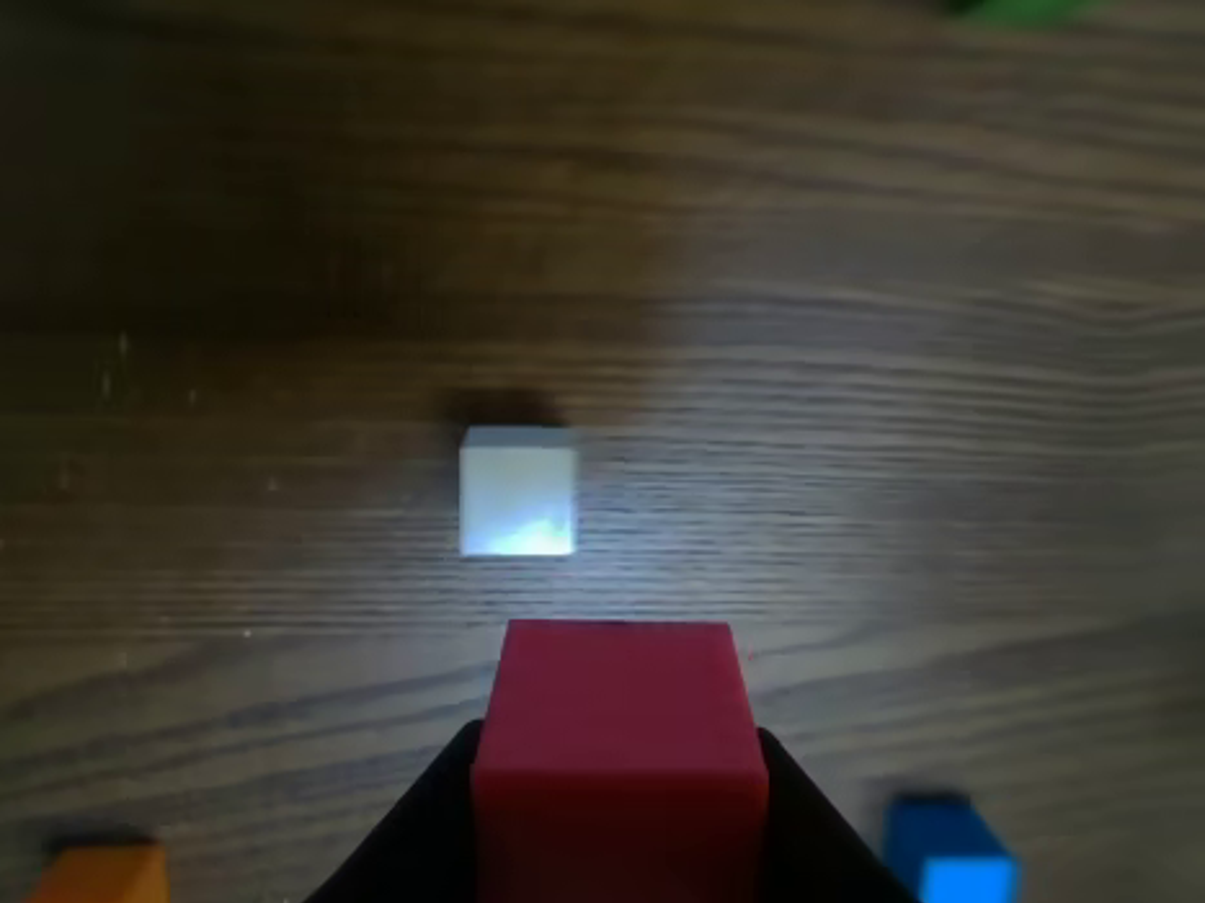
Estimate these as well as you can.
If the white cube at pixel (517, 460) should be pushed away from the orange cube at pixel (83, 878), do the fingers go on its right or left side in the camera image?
Left
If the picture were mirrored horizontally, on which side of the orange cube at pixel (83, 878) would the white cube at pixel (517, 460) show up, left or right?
Left
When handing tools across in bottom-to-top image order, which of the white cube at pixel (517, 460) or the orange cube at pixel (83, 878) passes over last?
The white cube
